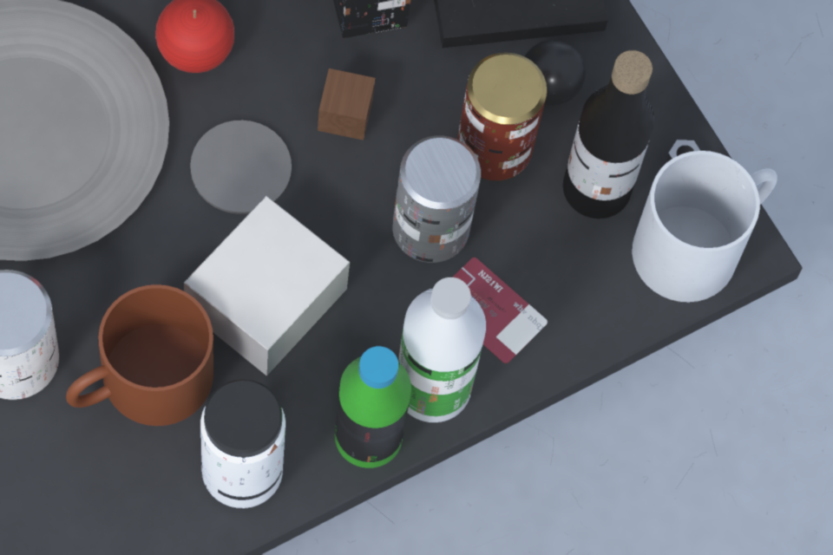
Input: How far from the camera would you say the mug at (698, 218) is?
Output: approx. 240 centimetres
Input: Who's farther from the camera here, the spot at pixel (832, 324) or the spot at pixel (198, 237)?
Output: the spot at pixel (832, 324)
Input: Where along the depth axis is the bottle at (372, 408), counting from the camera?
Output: approx. 218 centimetres
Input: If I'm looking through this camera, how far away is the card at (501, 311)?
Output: approx. 235 centimetres
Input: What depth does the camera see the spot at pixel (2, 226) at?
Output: approx. 235 centimetres
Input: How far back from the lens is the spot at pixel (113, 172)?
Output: approx. 237 centimetres
